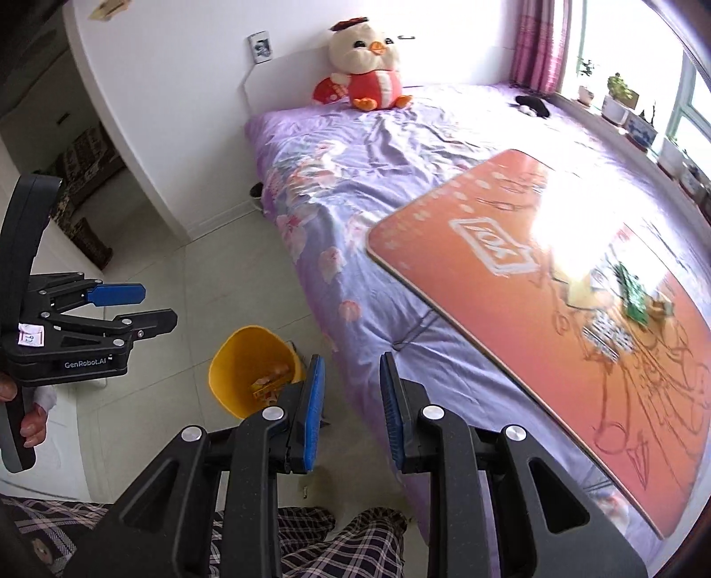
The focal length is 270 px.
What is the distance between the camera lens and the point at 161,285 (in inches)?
49.11

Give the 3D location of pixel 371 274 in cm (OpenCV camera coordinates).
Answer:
(3.2, -3.8, 53.7)

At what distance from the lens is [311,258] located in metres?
0.614

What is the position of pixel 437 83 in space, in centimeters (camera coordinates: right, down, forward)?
(47.3, -122.0, 119.3)

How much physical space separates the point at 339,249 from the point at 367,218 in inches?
4.46

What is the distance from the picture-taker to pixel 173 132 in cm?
88.0

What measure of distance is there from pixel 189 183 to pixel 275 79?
26.41 inches

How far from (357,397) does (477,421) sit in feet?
0.712

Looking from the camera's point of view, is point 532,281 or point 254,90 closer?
point 532,281

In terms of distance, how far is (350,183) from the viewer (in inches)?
27.16

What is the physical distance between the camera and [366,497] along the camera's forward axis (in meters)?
0.694

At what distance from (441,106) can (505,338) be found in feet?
4.039

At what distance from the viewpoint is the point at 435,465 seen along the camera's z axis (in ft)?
0.202

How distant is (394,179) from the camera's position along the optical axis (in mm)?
715

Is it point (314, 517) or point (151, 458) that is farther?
point (151, 458)

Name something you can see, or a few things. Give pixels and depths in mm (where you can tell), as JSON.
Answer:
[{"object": "windowsill", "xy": [604, 126]}, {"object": "orange bed table", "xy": [510, 311], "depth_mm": 208}]

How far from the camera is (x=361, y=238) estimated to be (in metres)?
0.585
